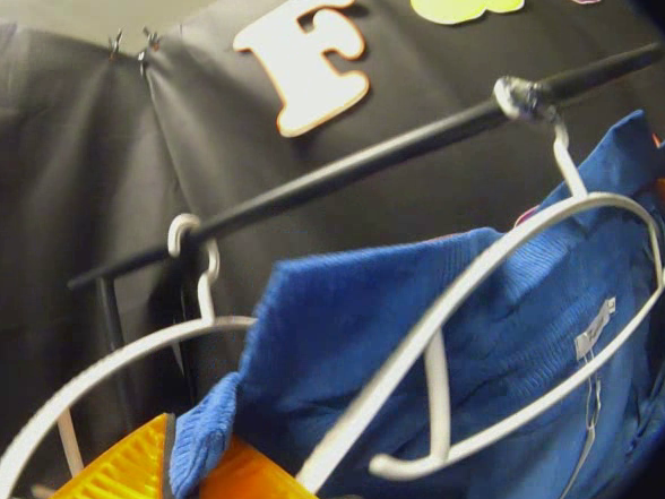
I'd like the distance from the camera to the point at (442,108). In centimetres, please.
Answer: 45cm
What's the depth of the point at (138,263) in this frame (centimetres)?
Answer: 26cm
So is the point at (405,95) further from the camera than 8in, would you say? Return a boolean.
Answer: True
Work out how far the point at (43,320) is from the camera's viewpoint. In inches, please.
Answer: 14in
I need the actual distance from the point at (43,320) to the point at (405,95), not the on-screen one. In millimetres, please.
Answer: 611mm
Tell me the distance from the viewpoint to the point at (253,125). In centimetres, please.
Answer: 57cm
